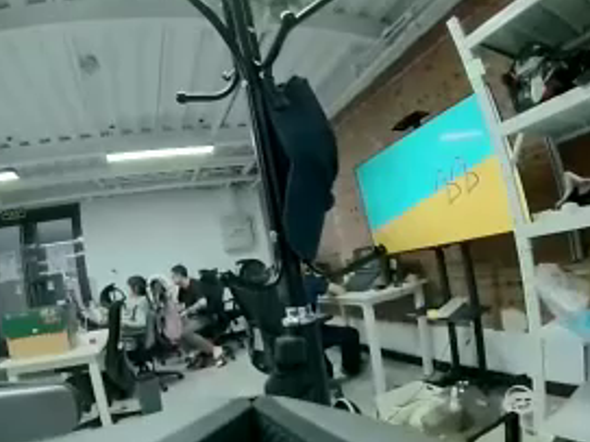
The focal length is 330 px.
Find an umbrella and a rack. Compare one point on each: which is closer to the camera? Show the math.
Umbrella: pixel (299, 155), depth ≈ 41.8 cm
Rack: pixel (257, 96), depth ≈ 47.9 cm
Comparison: 41.8 < 47.9
Answer: umbrella
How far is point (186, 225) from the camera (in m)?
4.635
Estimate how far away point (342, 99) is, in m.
2.914
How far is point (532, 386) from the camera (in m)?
1.557
